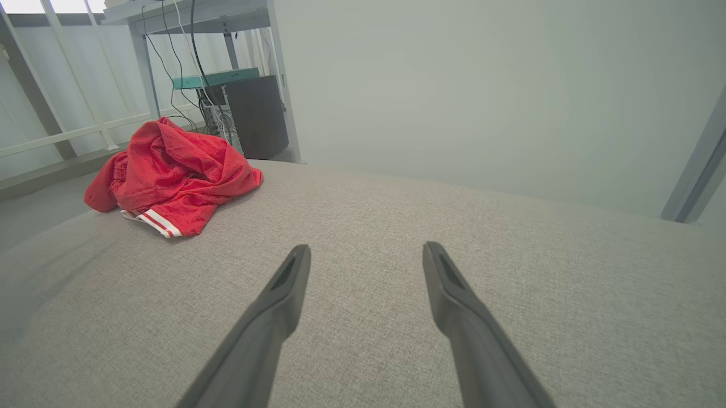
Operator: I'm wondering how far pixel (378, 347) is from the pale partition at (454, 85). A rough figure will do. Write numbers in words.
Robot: Sixty-three centimetres.
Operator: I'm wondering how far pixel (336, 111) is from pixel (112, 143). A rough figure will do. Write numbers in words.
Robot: Two hundred twenty-nine centimetres.
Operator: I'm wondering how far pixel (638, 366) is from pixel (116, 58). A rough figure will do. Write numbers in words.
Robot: Three hundred six centimetres.
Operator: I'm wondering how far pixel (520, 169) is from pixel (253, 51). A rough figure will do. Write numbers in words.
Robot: Three hundred twenty-eight centimetres.
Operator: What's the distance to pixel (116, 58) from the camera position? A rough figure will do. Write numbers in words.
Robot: Two hundred one centimetres.
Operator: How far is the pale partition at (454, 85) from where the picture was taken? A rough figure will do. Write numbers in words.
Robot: Sixty-three centimetres.
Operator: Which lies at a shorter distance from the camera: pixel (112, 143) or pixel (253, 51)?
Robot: Pixel (112, 143).
